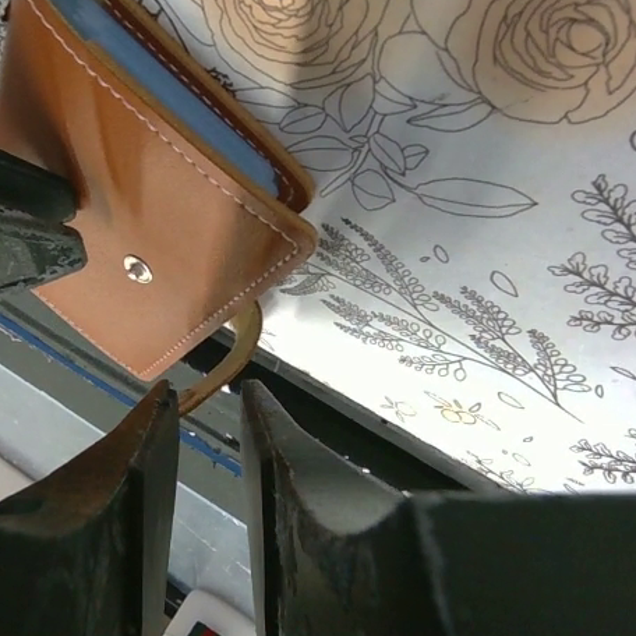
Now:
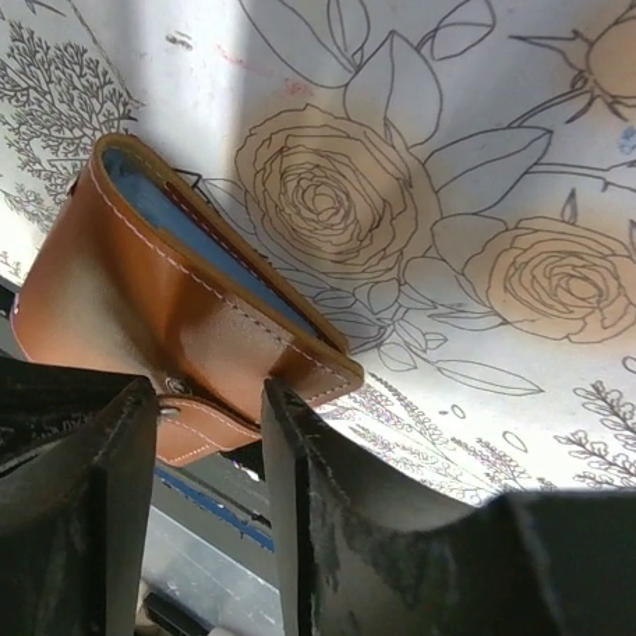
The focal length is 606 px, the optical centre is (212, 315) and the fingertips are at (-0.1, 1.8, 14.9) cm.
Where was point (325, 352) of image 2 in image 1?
[276, 208]
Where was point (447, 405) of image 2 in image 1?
[428, 247]
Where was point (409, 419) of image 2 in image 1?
[387, 275]
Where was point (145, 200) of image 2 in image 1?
[83, 12]
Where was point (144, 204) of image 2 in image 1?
[80, 16]
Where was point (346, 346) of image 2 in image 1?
[314, 188]
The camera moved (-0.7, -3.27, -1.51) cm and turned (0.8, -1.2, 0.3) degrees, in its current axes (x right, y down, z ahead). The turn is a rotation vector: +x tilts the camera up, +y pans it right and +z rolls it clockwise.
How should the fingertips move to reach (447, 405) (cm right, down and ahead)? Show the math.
Same point in image 1: (428, 247)
Lens distortion: small
Corrected for the turn = (428, 247) rotated by (-0.8, 1.2, -0.3) degrees = (442, 254)
Disparity in y = 254 - 405 = -151 px
Pixels from centre = 254 - 315 = -61 px
Depth = (focal length * move down - pixels from centre * move ahead) / disparity = (606 * (-3.27) - (-61) * (-1.51)) / (-151) = (-1981.62 - 92.11) / (-151) = -2073.73 / (-151) = 13.7 cm
Right of the camera = (x - centre x) * depth / focal length = (447 - 212) * 13.7 / 606 = 5.3 cm
Down from the camera = (y - centre y) * depth / focal length = (405 - 315) * 13.7 / 606 = 2.0 cm
From the fingertips = (right, down, depth) - fingertips = (5.3, 2.0, 13.7) - (-0.1, 1.8, 14.9) = (5.4, 0.2, -1.2) cm
Is that point where the fingertips would close? no
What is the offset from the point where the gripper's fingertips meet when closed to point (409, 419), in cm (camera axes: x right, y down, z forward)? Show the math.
Same point in image 1: (387, 275)
Lens distortion: small
Corrected for the turn = (387, 275) rotated by (-0.8, 1.2, -0.3) degrees = (400, 282)
Disparity in y = 282 - 419 = -137 px
Pixels from centre = 282 - 315 = -33 px
Depth = (focal length * move down - pixels from centre * move ahead) / disparity = (606 * (-3.27) - (-33) * (-1.51)) / (-137) = (-1981.62 - 49.83) / (-137) = -2031.45 / (-137) = 14.8 cm
Right of the camera = (x - centre x) * depth / focal length = (409 - 212) * 14.8 / 606 = 4.8 cm
Down from the camera = (y - centre y) * depth / focal length = (419 - 315) * 14.8 / 606 = 2.5 cm
From the fingertips = (right, down, depth) - fingertips = (4.8, 2.5, 14.8) - (-0.1, 1.8, 14.9) = (4.9, 0.7, -0.1) cm
Is that point where the fingertips would close? maybe
